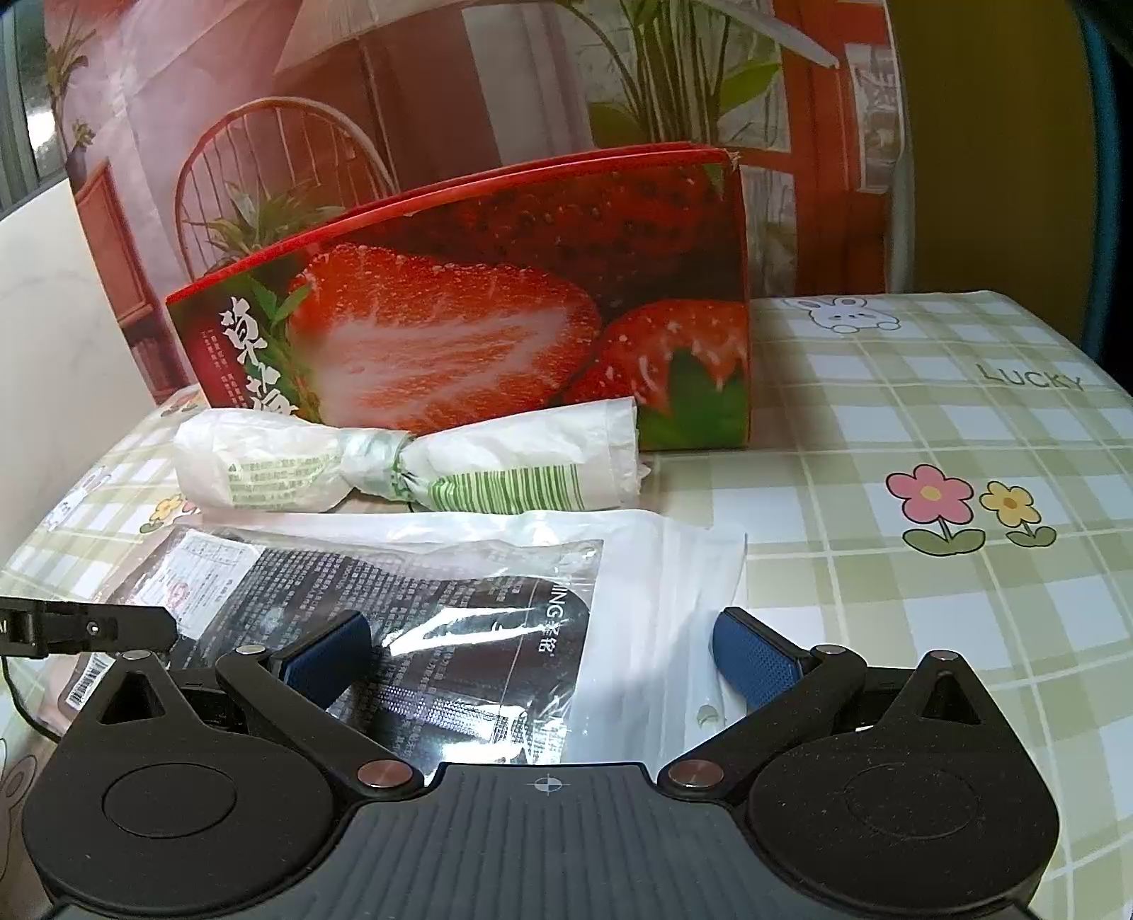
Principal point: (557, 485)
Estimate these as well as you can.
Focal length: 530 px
Query: Write the position of the white soft packet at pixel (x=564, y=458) relative to the camera as x, y, z, in inches, using the axes x right, y forward, z up.
Result: (0.3, 8.1, 0.5)
Query: Camera-frame coordinates of the barcode label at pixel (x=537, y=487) (x right, y forward, z up), in inches?
Result: (-0.1, 8.2, 0.1)
